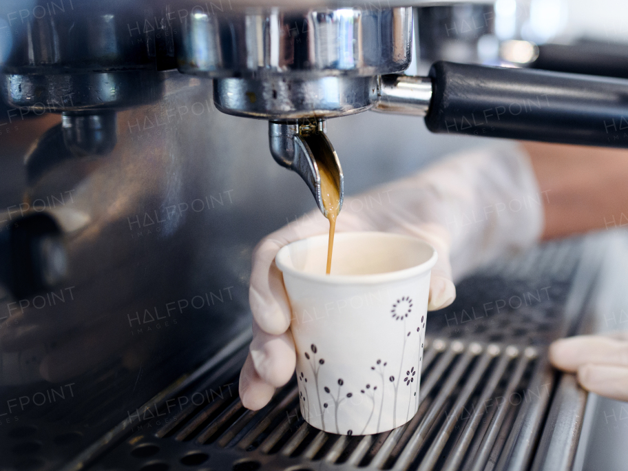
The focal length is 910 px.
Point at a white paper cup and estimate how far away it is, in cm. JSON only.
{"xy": [359, 327], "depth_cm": 33.3}
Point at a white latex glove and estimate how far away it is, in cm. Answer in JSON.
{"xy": [411, 206], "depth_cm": 47.1}
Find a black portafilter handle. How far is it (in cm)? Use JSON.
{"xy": [563, 109], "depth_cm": 36.4}
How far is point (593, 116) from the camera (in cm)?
36.8
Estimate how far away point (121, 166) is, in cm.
34.7
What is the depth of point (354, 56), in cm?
29.8
